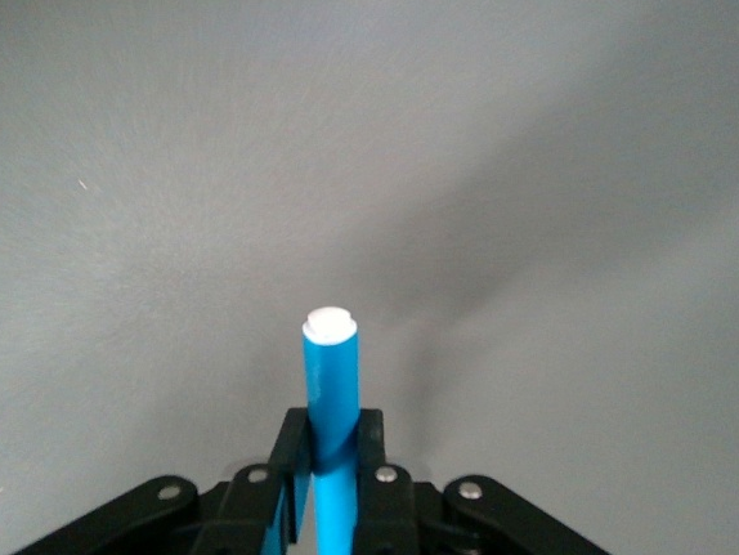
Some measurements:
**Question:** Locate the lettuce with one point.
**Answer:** I can't see the lettuce here.

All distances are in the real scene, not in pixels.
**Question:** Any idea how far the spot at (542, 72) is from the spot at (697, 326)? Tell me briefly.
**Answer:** Just about 0.148 metres.

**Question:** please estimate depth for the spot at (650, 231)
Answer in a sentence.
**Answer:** The spot at (650, 231) sits about 0.230 metres away.

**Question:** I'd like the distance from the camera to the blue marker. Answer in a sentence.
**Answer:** The depth is 0.140 metres.

